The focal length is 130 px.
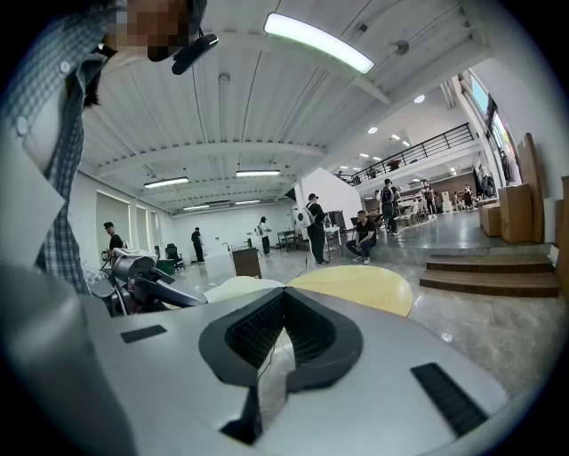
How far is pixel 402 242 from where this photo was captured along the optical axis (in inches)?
83.64

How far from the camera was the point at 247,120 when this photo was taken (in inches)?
71.43

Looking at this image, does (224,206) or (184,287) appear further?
(224,206)

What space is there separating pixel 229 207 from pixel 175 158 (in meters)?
3.304

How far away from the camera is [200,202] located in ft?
15.575

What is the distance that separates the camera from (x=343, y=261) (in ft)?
9.151

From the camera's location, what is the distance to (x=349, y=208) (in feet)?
17.353

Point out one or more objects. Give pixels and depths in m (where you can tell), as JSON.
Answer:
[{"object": "table", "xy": [356, 285], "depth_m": 0.520}, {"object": "plate", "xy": [233, 287]}]

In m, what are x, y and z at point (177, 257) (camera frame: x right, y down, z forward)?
(-4.539, 1.432, 4.716)

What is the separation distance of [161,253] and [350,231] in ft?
25.337

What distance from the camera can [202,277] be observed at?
327.9 centimetres

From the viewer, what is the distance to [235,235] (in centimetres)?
517.6

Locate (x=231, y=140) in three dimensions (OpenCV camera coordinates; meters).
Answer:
(-1.012, -1.583, 2.222)

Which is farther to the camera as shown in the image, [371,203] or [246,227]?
[371,203]

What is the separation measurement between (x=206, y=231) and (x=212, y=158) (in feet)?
10.841

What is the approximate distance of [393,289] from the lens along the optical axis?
39.7 centimetres

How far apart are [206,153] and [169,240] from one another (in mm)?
4659

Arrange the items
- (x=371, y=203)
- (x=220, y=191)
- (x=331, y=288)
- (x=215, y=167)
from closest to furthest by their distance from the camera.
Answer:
(x=331, y=288) → (x=215, y=167) → (x=220, y=191) → (x=371, y=203)
